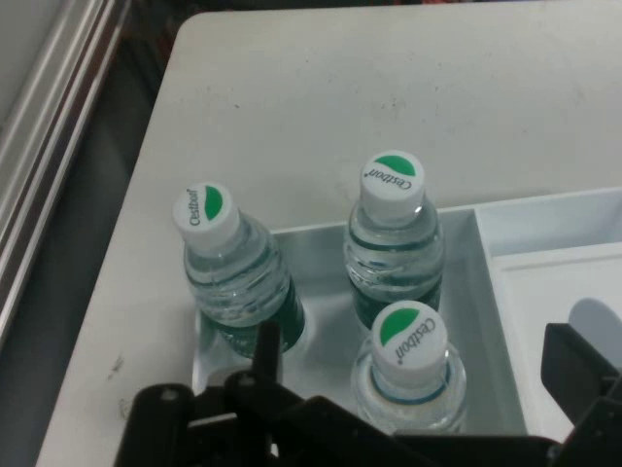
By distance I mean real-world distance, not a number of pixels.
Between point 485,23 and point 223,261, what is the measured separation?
0.427 m

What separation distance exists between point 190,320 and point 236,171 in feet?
0.494

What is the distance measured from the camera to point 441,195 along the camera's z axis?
50.4 centimetres

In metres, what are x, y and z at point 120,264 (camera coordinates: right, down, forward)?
(-0.167, 0.027, 0.517)

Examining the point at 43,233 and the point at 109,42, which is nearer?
the point at 43,233

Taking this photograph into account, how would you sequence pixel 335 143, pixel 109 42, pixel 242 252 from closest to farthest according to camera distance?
pixel 242 252 → pixel 335 143 → pixel 109 42

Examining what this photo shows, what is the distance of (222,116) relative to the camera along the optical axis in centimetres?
59.1

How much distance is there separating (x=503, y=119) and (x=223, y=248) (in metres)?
0.335

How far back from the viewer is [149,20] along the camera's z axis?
2.992 ft

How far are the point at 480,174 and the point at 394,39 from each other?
0.627ft

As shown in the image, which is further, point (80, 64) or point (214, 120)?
point (80, 64)

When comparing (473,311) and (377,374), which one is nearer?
(377,374)

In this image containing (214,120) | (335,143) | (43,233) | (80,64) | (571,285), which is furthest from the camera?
(80,64)

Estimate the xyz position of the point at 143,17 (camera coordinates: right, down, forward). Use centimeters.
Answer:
(-25.7, -33.0, 90.5)

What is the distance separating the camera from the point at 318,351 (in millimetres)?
445

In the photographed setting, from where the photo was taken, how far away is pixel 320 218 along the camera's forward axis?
511 millimetres

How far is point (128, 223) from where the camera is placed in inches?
21.22

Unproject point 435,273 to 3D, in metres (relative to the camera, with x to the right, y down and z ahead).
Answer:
(0.073, 0.024, 0.347)

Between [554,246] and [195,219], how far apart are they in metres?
0.280

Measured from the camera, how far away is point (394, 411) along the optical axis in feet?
0.877

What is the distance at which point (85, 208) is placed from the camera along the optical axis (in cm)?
83.5

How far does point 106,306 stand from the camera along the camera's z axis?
1.632 ft

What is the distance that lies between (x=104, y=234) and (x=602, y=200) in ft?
2.311
